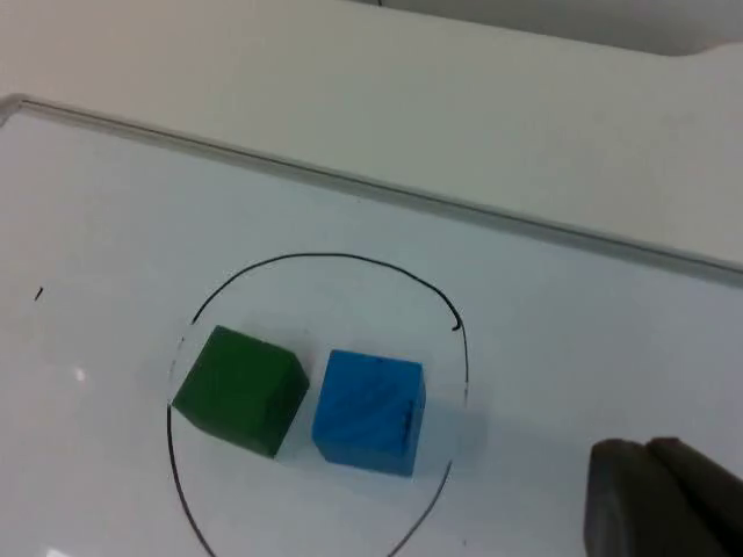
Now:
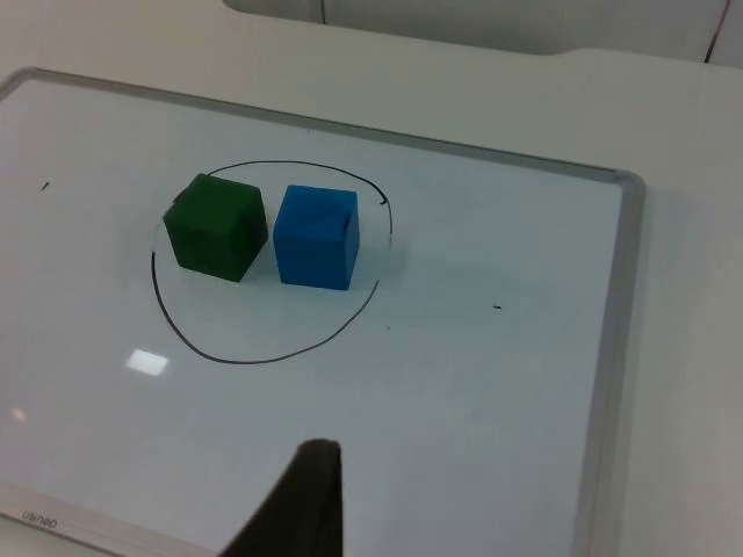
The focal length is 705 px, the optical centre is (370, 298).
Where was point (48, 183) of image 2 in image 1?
[42, 290]
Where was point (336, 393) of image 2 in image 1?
out of view
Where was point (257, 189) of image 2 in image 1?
[291, 354]
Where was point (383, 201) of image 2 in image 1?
[457, 325]
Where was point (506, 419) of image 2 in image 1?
out of view
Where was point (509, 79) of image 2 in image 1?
[625, 104]
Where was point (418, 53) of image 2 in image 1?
[502, 60]
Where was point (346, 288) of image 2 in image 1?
[410, 473]
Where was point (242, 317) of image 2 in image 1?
[278, 517]
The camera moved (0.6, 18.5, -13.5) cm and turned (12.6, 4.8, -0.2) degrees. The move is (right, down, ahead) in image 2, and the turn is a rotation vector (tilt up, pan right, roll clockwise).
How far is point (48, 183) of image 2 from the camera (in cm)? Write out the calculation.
Match in image 1: (42, 290)
Lens distortion: small
Without the rotation = (42, 290) rotated by (-12.6, -4.8, 0.2) degrees = (-42, 449)
Disparity in y = 449 − 183 = 266 px
Pixels from centre = 449 − 298 = 151 px
Depth = (focal length × move down − pixels from centre × move ahead) ÷ disparity = (705 × 18.5 − 151 × (-13.5)) ÷ 266 = (13042.5 − (-2038.5)) ÷ 266 = 15081 ÷ 266 = 56.7 cm
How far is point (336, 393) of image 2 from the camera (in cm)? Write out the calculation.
Match in image 1: out of view, so can't triangulate
Depth by eye ≈ 43.6 cm
